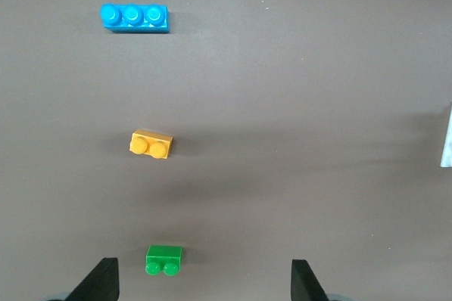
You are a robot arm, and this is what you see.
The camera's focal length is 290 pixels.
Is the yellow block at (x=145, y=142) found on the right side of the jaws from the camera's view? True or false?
false

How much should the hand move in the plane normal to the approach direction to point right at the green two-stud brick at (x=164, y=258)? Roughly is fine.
left by 10 centimeters, down by 16 centimeters

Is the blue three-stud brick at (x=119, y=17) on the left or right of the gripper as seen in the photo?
left

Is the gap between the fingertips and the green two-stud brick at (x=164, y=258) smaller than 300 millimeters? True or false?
false

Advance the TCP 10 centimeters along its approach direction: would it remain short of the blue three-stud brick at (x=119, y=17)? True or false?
true

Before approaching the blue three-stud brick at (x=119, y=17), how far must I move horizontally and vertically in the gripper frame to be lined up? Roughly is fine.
left by 15 centimeters, up by 24 centimeters

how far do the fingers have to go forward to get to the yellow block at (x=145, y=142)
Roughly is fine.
~31 centimeters

